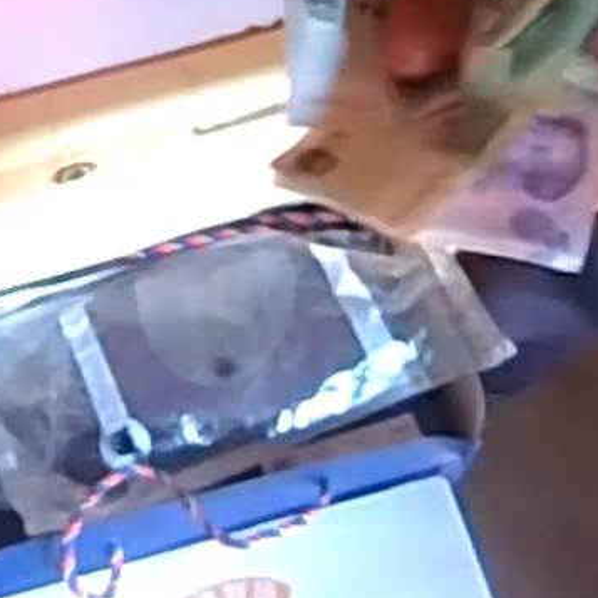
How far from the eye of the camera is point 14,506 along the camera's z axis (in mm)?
718

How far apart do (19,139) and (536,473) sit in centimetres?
118.3

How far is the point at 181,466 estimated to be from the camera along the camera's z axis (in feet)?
2.363

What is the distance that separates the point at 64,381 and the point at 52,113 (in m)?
0.196

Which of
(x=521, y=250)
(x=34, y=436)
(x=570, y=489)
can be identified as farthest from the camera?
(x=570, y=489)

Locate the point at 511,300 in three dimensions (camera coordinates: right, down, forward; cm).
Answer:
(15.4, 0.1, 97.2)

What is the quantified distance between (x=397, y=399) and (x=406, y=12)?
1.080 ft

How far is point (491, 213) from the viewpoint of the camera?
416 millimetres

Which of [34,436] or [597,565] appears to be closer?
[34,436]

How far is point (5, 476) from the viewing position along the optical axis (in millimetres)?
720

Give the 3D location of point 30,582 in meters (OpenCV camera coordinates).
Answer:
(-0.143, 0.152, 0.698)

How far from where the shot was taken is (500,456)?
1.649 m

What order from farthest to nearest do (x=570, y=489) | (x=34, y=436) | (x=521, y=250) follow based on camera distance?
(x=570, y=489)
(x=34, y=436)
(x=521, y=250)

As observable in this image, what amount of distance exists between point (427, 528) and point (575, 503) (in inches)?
37.26

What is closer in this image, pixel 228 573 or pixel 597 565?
pixel 228 573

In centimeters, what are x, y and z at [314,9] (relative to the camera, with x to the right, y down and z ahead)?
(0.5, -10.1, 45.9)

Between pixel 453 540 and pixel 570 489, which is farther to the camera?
pixel 570 489

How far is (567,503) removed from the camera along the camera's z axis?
65.09 inches

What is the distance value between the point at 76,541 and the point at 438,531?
203 millimetres

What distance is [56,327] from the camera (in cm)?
73.8

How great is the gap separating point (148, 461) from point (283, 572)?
9.9 centimetres

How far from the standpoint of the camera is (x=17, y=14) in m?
0.721

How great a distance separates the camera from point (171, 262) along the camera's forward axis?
754 millimetres
